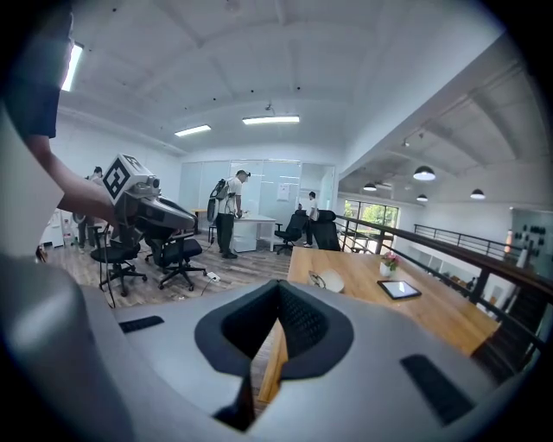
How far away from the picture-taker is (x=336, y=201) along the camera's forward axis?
334.5 centimetres

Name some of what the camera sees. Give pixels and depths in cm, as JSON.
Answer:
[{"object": "case", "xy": [333, 280], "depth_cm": 53.5}]

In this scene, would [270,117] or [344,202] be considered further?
[344,202]

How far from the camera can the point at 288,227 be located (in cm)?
316.1

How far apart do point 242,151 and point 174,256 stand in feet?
11.497

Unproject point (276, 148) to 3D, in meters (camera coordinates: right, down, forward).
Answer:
(-0.049, -2.002, 3.506)

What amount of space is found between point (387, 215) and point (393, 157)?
10.623 ft

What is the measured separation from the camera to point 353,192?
5.504 meters

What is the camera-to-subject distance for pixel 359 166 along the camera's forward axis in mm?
2490

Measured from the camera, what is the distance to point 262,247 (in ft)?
10.440

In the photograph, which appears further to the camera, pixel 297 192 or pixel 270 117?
pixel 297 192

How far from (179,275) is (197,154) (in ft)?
14.000

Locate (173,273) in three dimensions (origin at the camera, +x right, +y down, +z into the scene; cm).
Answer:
(-135.8, 71.1, 134.2)

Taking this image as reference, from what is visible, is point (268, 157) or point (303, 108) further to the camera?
point (268, 157)

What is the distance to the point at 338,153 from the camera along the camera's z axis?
126.39 inches

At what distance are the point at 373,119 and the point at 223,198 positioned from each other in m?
2.932

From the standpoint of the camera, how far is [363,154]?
1936 mm

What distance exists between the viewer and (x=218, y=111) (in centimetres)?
268.6
